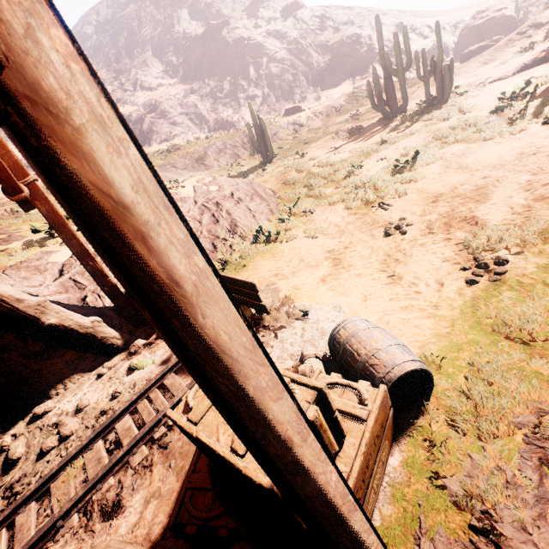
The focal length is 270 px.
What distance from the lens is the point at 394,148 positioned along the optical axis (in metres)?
11.7

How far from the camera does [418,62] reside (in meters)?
15.2

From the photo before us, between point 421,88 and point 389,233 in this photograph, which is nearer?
point 389,233

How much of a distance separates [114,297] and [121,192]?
5544 millimetres

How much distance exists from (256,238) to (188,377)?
5.42m

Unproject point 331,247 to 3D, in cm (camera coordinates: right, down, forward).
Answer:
(139, -66, 669)

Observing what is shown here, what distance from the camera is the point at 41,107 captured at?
2.03ft

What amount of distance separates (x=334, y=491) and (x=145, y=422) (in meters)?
3.14

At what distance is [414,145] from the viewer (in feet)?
36.4

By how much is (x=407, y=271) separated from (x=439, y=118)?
39.1 ft

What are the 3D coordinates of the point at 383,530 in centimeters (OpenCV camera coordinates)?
(79, 184, 198)

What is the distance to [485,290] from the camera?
12.5 ft

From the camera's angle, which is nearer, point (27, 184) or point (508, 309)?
point (508, 309)

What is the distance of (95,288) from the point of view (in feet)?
19.9

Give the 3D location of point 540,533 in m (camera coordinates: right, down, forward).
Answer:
(1.53, 1.48, 1.57)

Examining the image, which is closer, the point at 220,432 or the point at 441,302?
the point at 220,432

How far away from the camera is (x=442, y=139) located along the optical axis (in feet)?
34.6

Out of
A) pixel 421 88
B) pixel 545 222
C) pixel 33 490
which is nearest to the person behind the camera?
pixel 33 490

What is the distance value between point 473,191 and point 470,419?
589 cm

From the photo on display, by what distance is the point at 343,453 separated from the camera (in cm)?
200

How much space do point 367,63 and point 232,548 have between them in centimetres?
5310

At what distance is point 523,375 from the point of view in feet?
8.45

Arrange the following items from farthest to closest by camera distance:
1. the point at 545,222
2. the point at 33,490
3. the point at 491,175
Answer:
the point at 491,175, the point at 545,222, the point at 33,490
